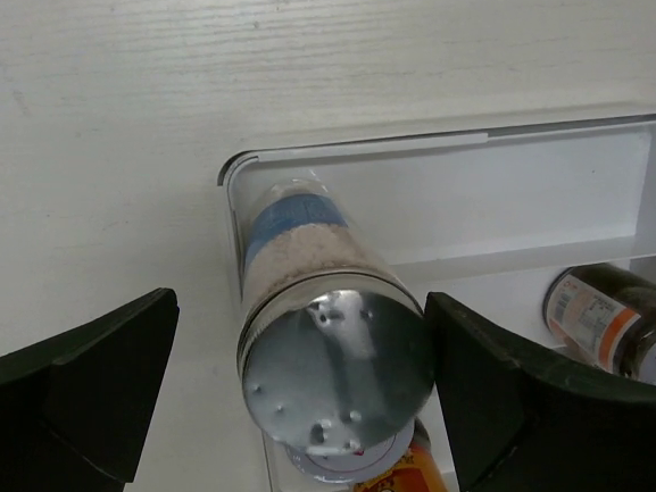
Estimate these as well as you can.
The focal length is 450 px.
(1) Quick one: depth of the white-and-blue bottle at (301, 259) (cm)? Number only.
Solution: 14.5
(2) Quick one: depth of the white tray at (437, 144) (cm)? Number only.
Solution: 22.3
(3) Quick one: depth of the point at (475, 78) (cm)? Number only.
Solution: 26.2
